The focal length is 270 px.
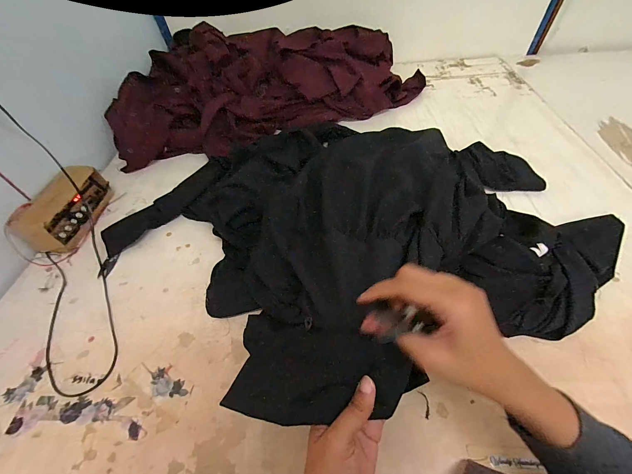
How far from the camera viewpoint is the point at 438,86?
0.856 m

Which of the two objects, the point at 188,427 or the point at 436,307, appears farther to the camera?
the point at 188,427

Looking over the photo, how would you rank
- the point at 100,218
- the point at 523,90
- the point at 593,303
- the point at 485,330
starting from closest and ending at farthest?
the point at 485,330 < the point at 593,303 < the point at 100,218 < the point at 523,90

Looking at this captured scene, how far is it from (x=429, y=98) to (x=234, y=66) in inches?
23.11

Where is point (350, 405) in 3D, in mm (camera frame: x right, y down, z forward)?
(31, 151, 243)

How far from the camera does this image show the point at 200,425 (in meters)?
0.356

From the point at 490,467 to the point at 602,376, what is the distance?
19.9cm

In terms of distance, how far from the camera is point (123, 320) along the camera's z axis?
0.447 meters

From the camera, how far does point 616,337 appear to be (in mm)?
381

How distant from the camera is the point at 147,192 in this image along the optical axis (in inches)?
24.95

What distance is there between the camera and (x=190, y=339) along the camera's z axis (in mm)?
423

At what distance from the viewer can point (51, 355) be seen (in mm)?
417

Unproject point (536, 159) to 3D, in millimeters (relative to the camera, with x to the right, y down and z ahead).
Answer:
(493, -173, 606)

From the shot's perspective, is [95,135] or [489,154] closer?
[489,154]

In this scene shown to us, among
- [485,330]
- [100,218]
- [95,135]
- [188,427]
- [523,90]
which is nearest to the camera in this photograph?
[485,330]

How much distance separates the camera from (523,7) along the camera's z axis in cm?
86.0

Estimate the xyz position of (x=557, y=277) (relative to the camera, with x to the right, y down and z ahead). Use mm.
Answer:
(358, 59, 401)

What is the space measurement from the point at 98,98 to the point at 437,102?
937 millimetres

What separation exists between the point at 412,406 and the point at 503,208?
382 mm

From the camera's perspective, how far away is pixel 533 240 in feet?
1.401

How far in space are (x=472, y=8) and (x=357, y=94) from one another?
55.4 cm

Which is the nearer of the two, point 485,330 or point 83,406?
point 485,330

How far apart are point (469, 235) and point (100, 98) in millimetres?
935
